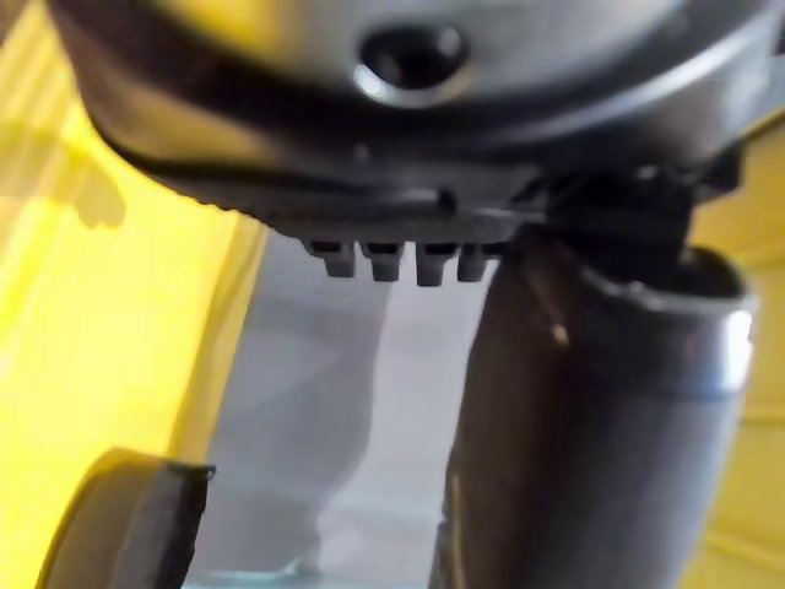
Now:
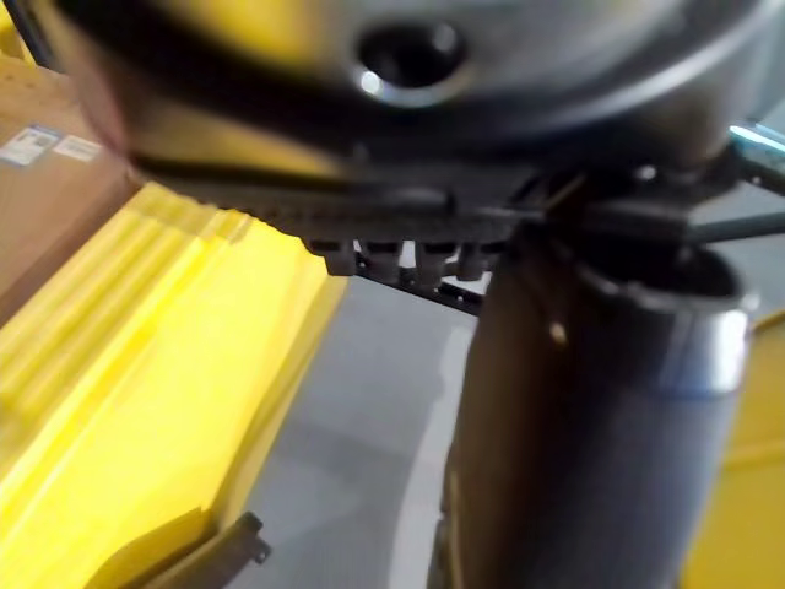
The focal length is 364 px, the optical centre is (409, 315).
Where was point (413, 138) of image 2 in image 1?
on the gripper
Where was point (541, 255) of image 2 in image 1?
on the gripper
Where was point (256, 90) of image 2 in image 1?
on the gripper
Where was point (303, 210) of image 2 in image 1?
on the gripper
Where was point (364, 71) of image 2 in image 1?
moved
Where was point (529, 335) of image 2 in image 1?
on the gripper
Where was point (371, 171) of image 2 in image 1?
on the gripper
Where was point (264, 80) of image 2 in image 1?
on the gripper
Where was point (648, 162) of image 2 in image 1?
on the gripper
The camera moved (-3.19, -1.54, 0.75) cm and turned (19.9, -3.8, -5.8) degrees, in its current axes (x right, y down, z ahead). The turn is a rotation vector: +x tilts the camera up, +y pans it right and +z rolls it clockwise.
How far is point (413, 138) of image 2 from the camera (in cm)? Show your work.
Same point in image 1: it moves with the camera, so can't triangulate
Estimated depth ≈ 4.5 cm
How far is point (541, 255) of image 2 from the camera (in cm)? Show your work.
Same point in image 1: it moves with the camera, so can't triangulate
Estimated depth ≈ 5.0 cm
